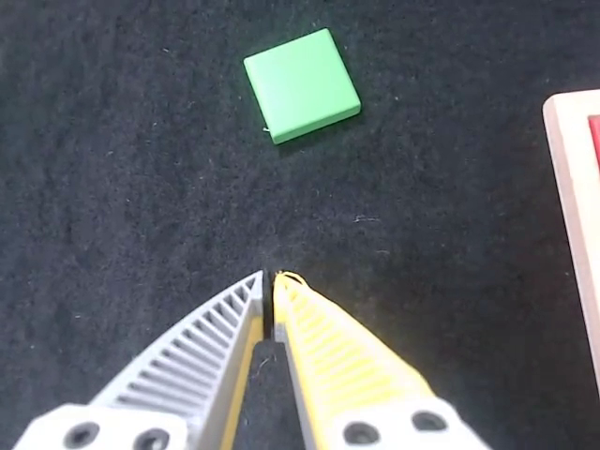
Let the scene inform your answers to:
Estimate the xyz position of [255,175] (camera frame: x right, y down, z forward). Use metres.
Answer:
(-0.013, -0.017, 0.160)

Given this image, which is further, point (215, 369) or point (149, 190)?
point (149, 190)

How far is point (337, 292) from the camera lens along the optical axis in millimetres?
150

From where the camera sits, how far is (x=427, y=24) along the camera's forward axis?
0.544 feet

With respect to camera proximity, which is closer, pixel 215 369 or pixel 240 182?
pixel 215 369

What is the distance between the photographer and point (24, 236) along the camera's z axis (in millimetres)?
164

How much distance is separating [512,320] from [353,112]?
9.0cm

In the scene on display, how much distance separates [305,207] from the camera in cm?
15.6

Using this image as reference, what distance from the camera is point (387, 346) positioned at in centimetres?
14.6

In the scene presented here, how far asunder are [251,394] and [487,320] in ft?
0.28

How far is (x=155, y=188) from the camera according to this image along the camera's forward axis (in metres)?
0.16

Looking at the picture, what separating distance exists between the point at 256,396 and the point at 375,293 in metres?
0.05

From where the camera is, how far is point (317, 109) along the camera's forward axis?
0.512 feet

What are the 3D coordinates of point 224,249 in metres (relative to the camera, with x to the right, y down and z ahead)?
(-0.024, 0.011, 0.156)

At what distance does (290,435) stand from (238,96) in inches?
4.89

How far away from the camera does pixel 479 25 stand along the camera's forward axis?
16.4 cm

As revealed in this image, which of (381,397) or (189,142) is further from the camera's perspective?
(189,142)

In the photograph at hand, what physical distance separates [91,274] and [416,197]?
0.12m

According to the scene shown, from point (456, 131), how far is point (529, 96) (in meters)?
0.03

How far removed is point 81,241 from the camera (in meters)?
0.16

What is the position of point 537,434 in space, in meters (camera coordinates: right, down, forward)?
(0.080, 0.069, 0.137)
